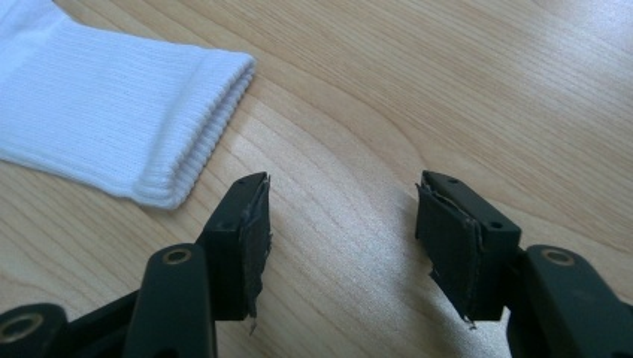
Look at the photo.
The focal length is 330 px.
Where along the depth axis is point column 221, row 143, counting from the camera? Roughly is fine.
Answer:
13 centimetres from the camera.
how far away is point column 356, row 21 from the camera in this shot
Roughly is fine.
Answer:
Approximately 15 centimetres.
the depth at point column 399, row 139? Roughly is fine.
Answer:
It's roughly 12 centimetres from the lens.
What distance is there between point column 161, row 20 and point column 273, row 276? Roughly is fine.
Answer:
roughly 14 centimetres
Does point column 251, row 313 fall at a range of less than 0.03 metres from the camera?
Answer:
No.
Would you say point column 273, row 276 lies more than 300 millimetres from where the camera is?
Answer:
No.
